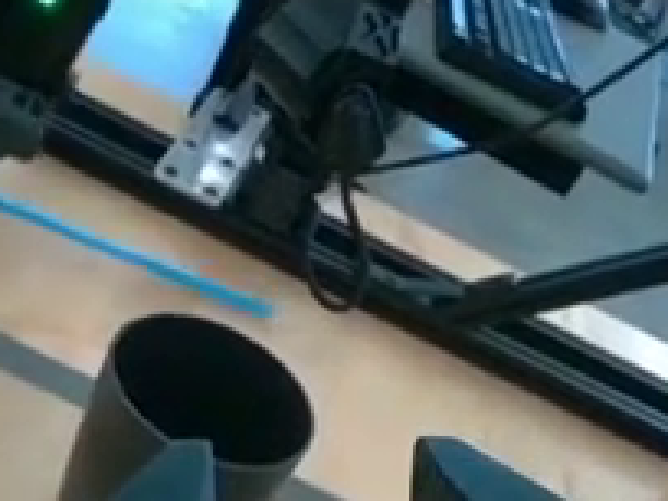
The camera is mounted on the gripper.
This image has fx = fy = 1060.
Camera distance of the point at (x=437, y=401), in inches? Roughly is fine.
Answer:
27 in
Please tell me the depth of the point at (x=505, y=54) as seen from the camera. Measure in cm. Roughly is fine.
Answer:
107 cm
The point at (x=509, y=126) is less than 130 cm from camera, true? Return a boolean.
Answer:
true
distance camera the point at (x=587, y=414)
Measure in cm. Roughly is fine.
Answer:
74 cm
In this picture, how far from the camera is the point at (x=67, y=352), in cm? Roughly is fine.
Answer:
55 cm
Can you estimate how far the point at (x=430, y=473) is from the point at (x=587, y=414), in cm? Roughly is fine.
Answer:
67 cm
